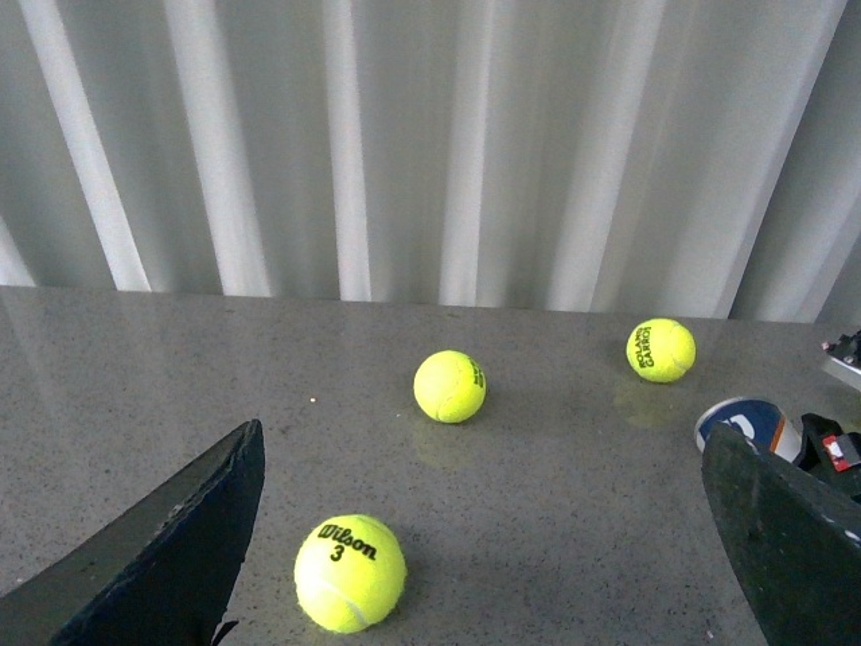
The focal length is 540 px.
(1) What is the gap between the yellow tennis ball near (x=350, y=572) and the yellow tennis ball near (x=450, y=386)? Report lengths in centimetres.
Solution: 15.6 centimetres
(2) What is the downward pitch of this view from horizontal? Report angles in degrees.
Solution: 30 degrees
